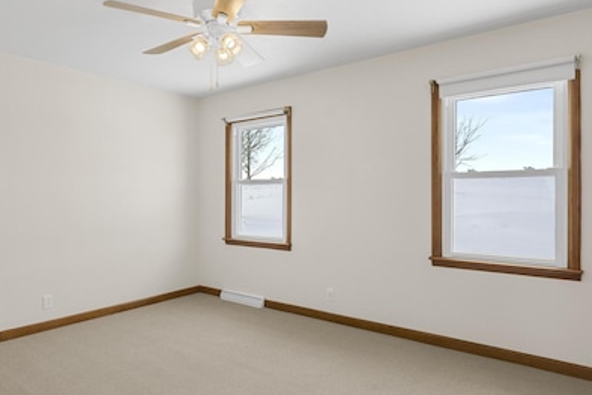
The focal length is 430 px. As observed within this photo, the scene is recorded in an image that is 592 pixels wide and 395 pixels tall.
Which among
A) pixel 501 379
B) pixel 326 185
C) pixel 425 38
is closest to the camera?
pixel 501 379

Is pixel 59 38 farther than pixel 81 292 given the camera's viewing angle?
No

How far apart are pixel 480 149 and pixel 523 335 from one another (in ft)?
4.84

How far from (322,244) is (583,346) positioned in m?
2.28

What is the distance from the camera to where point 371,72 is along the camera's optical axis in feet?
13.8

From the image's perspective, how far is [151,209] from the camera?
16.3ft

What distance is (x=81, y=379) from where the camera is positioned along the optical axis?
2.78m

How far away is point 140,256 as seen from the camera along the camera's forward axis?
4822 mm

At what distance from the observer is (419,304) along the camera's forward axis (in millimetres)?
3820

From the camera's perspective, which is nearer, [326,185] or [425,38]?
[425,38]

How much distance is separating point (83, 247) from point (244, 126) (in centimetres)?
229

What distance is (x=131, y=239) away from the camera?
4.73 metres

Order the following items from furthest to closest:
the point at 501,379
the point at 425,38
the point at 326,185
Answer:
the point at 326,185, the point at 425,38, the point at 501,379

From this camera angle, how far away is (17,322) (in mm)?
3637

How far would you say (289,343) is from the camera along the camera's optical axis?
3683mm

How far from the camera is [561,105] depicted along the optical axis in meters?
3.33

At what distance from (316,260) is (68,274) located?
2.50 meters

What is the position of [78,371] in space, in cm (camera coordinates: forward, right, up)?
(290, -157, -126)

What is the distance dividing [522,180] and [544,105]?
552 mm

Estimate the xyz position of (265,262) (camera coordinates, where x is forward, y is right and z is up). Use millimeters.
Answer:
(4934, -367, -757)

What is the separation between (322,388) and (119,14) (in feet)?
9.50

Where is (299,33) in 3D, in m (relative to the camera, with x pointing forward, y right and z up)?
(2.65, 0.01, 0.93)

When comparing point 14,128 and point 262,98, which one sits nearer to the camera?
point 14,128
